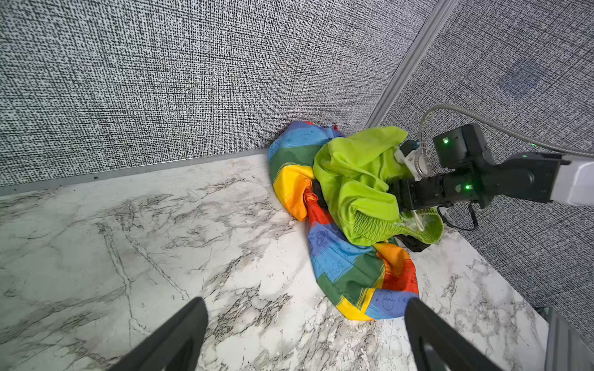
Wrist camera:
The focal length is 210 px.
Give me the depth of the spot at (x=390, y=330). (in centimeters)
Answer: Around 36.9 cm
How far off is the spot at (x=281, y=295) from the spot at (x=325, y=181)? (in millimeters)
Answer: Around 228 mm
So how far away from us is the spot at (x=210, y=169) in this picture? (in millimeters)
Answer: Around 450 mm
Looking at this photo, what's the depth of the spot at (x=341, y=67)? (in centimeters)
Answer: Around 56.6 cm
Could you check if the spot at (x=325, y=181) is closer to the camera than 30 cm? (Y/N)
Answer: N
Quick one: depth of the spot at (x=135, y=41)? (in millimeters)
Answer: Around 308 mm
